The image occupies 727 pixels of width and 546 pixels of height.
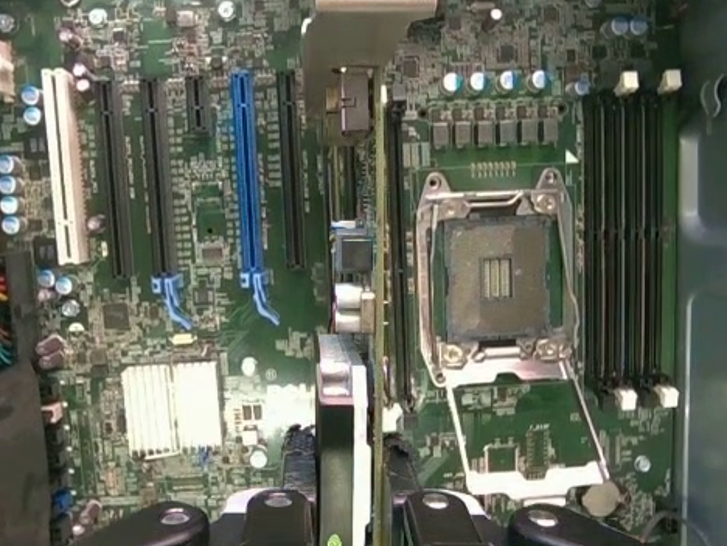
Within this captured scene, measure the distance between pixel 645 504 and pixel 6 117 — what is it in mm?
365

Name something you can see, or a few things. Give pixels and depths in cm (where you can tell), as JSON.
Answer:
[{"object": "empty silver processor socket", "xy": [496, 274], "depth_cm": 29.9}, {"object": "gpu", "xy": [344, 406]}]

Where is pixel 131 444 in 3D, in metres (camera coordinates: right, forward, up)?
(-0.111, 0.285, -0.082)

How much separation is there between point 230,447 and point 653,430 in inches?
8.36

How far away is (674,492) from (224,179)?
0.904 ft

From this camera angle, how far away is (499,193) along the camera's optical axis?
295mm

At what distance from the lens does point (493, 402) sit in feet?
1.014

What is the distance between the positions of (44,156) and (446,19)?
196 millimetres

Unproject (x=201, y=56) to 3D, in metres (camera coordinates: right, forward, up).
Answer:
(-0.074, 0.273, 0.099)

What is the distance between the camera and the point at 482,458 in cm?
31.2

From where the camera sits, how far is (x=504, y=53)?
0.945ft

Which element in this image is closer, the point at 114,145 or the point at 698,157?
the point at 114,145

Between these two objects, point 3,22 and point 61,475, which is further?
point 61,475

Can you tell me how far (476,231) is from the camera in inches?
11.63

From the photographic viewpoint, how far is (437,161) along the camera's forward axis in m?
0.291

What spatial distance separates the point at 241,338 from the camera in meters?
0.289

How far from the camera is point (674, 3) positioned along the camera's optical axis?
29.5cm
